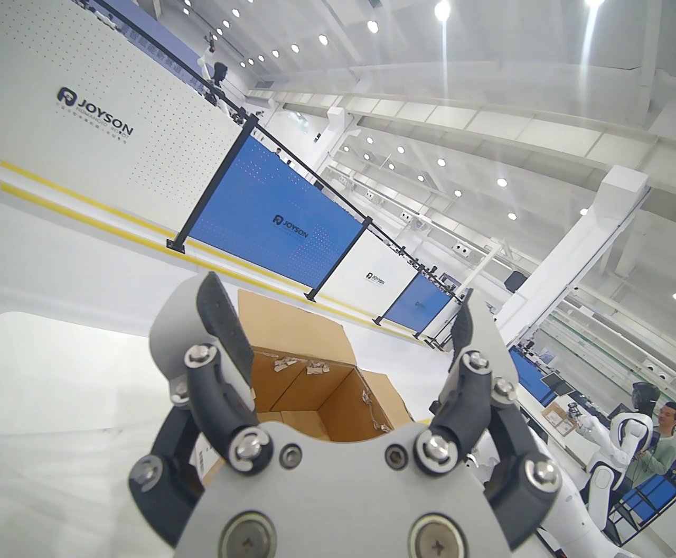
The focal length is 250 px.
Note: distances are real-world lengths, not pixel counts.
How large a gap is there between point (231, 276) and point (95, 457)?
2034 millimetres

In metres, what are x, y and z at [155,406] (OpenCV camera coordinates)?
(-0.310, 0.207, 0.396)

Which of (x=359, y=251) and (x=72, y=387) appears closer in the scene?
(x=72, y=387)

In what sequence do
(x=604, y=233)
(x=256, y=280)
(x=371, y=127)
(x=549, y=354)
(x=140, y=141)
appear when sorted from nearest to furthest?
(x=140, y=141) → (x=256, y=280) → (x=604, y=233) → (x=549, y=354) → (x=371, y=127)

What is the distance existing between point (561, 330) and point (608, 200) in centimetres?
509.2

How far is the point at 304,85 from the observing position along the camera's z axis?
1137.9 cm

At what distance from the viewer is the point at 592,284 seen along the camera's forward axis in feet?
22.67

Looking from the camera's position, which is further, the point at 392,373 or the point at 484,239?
the point at 484,239

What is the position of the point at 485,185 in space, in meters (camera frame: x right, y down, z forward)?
(4.934, -3.284, 8.707)

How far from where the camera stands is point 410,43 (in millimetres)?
7697

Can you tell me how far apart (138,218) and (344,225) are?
1790 mm

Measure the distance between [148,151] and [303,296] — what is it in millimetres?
1885

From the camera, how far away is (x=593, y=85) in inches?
202.42

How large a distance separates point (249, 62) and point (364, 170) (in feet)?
24.43

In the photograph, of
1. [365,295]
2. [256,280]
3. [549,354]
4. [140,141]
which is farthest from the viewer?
[549,354]

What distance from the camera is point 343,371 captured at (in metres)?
0.59

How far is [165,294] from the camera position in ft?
4.96

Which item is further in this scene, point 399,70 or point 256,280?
point 399,70

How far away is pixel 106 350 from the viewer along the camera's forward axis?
410 mm

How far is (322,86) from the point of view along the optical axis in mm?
10827

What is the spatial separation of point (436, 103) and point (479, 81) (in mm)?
1663

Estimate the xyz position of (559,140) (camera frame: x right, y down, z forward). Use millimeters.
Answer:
(5387, -3483, 5944)

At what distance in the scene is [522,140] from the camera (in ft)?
21.33
